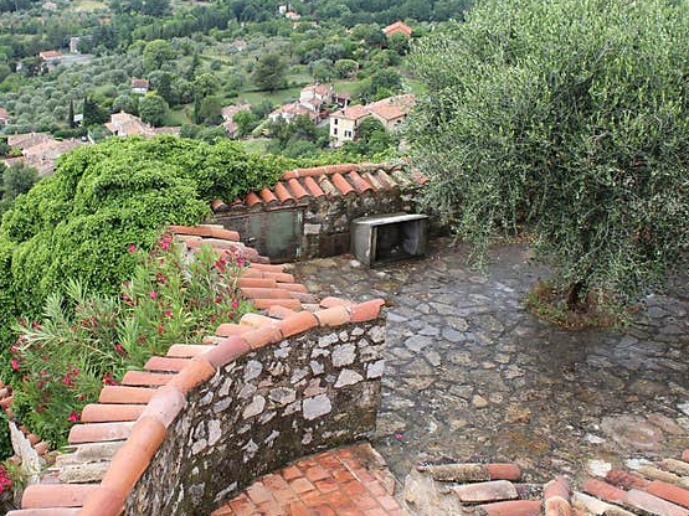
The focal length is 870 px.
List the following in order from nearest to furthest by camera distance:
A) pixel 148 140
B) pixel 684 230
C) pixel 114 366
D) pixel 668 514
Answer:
pixel 668 514 < pixel 114 366 < pixel 684 230 < pixel 148 140

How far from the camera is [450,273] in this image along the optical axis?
8822 mm

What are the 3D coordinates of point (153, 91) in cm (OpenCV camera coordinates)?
(-1716, -1499, 7680)

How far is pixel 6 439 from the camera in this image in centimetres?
944

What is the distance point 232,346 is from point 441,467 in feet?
4.12

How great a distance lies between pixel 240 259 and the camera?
653cm

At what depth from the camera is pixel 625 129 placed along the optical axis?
6.67m

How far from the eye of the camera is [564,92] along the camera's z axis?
7132mm

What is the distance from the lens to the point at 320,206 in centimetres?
873

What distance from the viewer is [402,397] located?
669 centimetres

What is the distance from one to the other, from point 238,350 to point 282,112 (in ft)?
196

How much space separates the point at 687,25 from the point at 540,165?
5.95 ft

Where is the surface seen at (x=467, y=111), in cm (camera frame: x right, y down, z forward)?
(103, -124, 734)

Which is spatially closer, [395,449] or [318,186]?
[395,449]

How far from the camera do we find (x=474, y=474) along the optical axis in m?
4.41

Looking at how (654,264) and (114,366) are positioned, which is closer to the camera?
(114,366)

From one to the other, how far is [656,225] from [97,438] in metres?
4.68

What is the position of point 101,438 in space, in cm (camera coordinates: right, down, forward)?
(-115, 86, 410)

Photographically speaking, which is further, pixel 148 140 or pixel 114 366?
pixel 148 140

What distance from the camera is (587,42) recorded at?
713 cm

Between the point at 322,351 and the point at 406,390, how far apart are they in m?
1.68

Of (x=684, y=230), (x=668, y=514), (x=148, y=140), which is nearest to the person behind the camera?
(x=668, y=514)

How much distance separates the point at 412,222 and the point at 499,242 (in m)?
1.18
